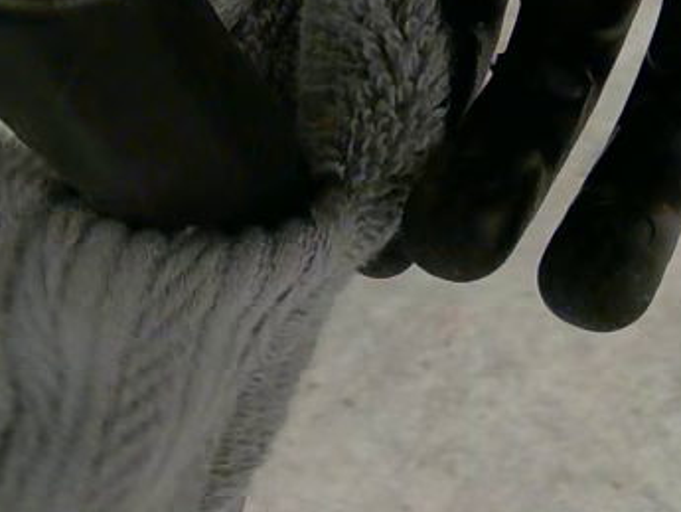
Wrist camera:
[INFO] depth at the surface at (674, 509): 58.1 cm.
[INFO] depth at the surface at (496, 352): 64.3 cm.
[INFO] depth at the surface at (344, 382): 69.3 cm.
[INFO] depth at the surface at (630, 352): 60.3 cm.
